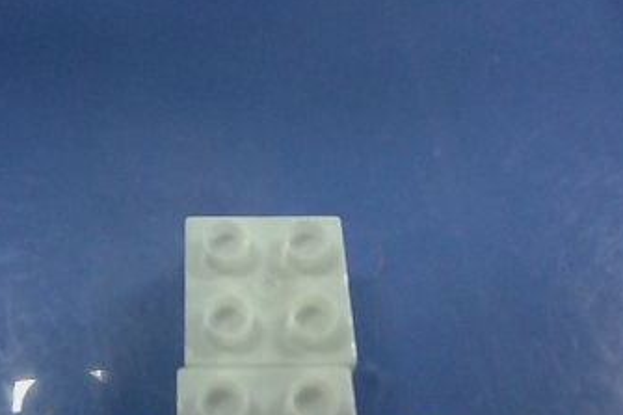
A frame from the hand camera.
Question: 0.5 inches wide hole, the white block at pixel (266, 278) pass or not
Return JSON.
Answer: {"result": false}

Question: what depth is the white block at pixel (266, 278) at
I need it in inches. Round it. Return JSON.
Answer: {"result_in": 7}

